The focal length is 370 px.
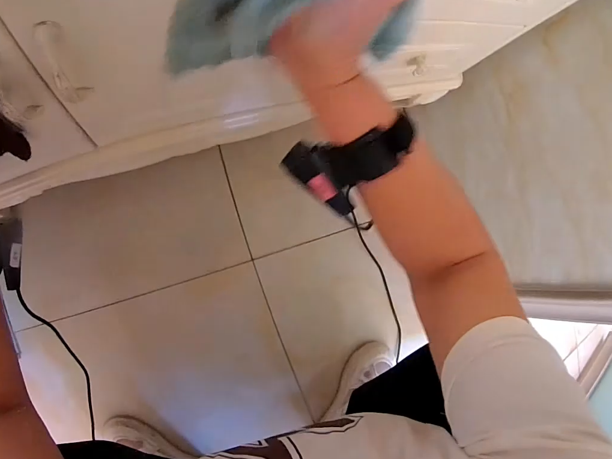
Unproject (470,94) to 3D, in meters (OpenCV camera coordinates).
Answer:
(0.304, -0.249, 0.603)

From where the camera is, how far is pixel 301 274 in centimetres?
70.9

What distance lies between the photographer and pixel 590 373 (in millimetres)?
879

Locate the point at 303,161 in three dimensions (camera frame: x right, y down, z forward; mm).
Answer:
(-2, -53, 284)

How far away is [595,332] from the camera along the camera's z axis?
943 millimetres

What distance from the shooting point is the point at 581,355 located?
917 mm

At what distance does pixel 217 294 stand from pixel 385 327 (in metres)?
0.340

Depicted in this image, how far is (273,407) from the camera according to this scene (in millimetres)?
642

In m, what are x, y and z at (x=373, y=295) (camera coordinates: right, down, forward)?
(0.136, 0.136, 0.733)

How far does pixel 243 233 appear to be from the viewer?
27.00 inches

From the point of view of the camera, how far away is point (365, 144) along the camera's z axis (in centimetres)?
26.6

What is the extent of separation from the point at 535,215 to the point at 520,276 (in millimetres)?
130

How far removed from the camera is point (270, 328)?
0.684 metres

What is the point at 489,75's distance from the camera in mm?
548
